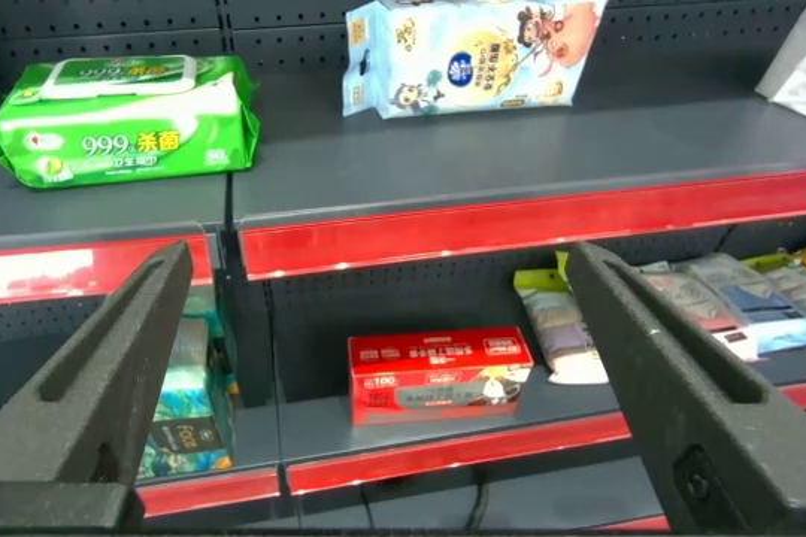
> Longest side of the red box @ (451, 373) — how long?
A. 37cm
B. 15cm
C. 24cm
C. 24cm
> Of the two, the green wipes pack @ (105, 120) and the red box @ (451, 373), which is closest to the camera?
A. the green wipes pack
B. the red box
A. the green wipes pack
